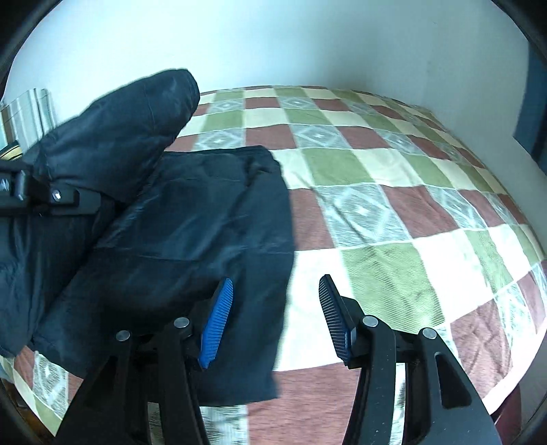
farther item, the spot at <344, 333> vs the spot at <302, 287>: The spot at <302, 287>
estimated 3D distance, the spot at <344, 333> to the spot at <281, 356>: 9.6 centimetres
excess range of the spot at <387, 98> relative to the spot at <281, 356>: 53.9 centimetres
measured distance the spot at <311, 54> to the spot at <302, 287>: 82.9 centimetres
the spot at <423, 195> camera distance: 27.3 centimetres
